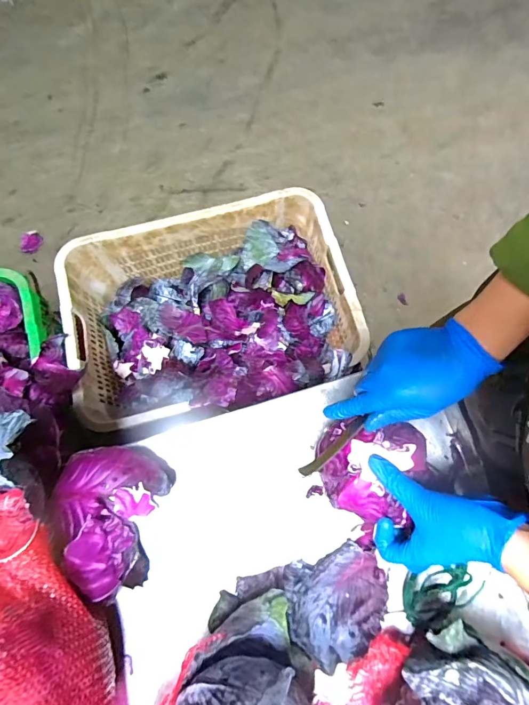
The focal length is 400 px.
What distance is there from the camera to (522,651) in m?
0.456

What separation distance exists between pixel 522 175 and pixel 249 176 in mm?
1152

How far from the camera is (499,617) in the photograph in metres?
0.480

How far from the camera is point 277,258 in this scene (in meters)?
0.910

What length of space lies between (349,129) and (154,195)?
2.717 feet

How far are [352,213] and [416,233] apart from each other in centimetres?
25.9

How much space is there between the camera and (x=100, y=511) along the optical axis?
48.8 centimetres

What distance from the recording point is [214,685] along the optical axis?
0.377m

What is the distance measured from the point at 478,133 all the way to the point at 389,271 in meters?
0.767

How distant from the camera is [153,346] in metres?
0.847

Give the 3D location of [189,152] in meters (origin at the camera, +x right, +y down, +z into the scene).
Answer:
(-0.303, -0.807, 1.600)

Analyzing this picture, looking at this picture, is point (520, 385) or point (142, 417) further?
point (142, 417)

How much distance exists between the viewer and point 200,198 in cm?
155.4

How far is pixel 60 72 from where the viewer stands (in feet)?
5.492

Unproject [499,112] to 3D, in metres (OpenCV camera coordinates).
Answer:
(1.005, -1.025, 1.693)

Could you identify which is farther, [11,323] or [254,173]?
[254,173]

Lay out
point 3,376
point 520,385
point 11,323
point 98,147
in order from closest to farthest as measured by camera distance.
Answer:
point 520,385 → point 3,376 → point 11,323 → point 98,147

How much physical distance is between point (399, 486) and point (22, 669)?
37.2 cm

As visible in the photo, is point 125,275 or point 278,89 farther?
point 278,89

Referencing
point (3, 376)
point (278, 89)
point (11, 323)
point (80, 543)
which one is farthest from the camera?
point (278, 89)

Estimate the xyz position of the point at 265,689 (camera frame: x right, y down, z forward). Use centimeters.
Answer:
(0.1, 31.6, 37.1)

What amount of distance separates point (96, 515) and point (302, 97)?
164.8 centimetres

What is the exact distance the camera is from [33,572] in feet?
1.359
